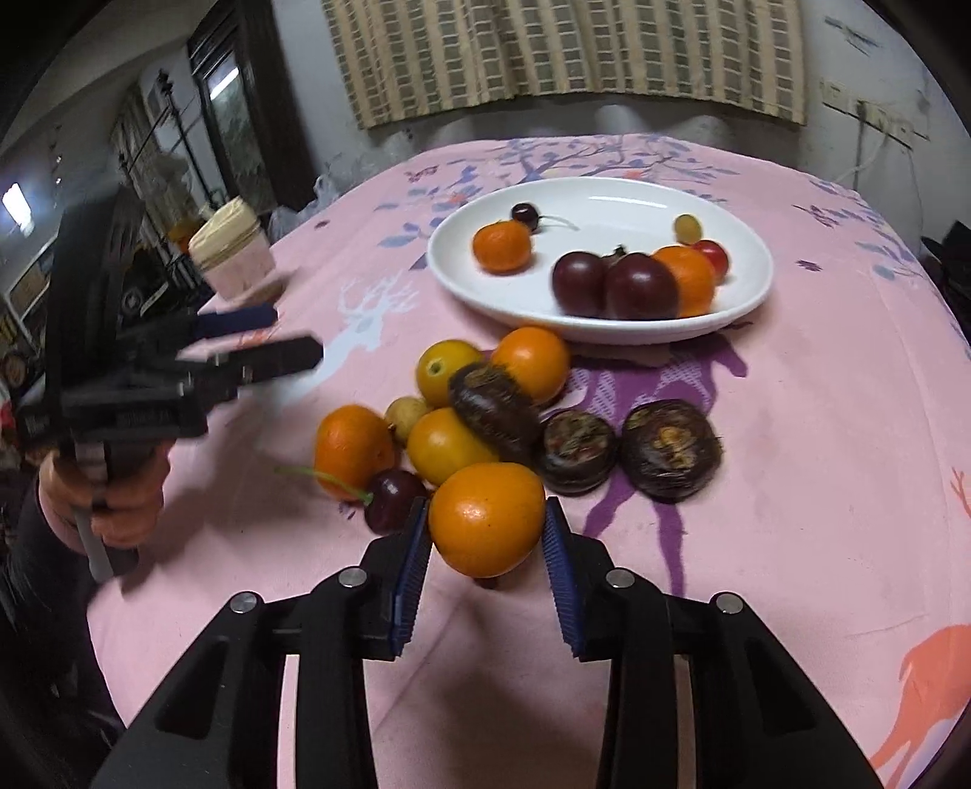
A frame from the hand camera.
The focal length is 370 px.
[request] Sorting items by how far they are from the camera, farthest first, does the dark cherry seen at <642, 289> come after the orange seen at <487, 513>?
[reply] no
[request] If an editor dragged the two together until they overlapped, respecting occlusion by depth, which of the dark cherry seen at <642, 289> or the orange seen at <487, 513> would get covered?
[reply] the dark cherry
[request] Rotate this image 180 degrees: would the dark cherry seen at <642, 289> then appear higher than the orange seen at <487, 513>?
[reply] no
[request] Taking error as where the robot ended minus where it should be, in image x increasing rightward: if it should be at the orange seen at <487, 513> but ended at the dark cherry seen at <642, 289>, is the error positive or negative?
[reply] positive
[request] Counting pixel columns from the left edge, does the dark cherry seen at <642, 289> sit in a lower-numbered column than the orange seen at <487, 513>?
[reply] no
